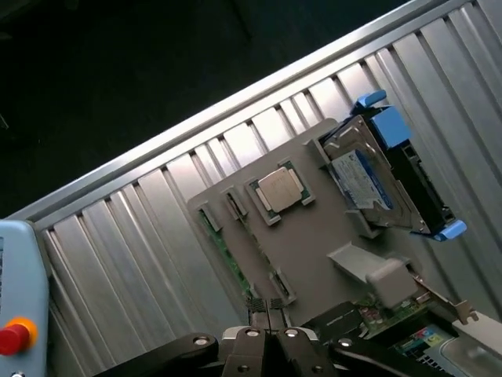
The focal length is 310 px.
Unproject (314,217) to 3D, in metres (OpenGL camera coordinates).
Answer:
(0.076, -0.031, -0.368)

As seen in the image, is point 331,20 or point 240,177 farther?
point 331,20

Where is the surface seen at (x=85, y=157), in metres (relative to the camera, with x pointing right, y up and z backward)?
(-0.654, 0.137, -1.221)

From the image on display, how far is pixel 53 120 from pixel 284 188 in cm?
124.3

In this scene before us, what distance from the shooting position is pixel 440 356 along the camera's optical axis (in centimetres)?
30.4

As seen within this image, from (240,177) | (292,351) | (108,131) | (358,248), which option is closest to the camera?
(292,351)

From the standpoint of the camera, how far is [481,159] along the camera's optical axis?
14.92 inches

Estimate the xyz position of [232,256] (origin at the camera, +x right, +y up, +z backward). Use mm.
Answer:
(-21, -76, -366)

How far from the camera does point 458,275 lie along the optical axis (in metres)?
0.38

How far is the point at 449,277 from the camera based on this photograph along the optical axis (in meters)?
0.37

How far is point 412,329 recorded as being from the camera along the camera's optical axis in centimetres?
35.5

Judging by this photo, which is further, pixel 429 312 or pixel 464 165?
pixel 464 165

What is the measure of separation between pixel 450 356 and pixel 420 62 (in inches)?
13.18

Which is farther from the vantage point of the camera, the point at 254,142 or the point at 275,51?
the point at 275,51

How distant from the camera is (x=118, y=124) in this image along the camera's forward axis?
4.024 feet

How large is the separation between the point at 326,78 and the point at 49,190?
1.24 m

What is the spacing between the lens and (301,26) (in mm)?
1237

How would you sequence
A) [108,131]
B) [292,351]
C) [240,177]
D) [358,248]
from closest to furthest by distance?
[292,351] → [358,248] → [240,177] → [108,131]

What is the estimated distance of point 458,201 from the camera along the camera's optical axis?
37.7 centimetres

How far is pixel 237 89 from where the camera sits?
1226 millimetres

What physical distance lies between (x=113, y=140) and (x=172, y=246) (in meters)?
1.00

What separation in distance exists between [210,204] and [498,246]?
1.174 ft

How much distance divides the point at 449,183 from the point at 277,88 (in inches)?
9.64
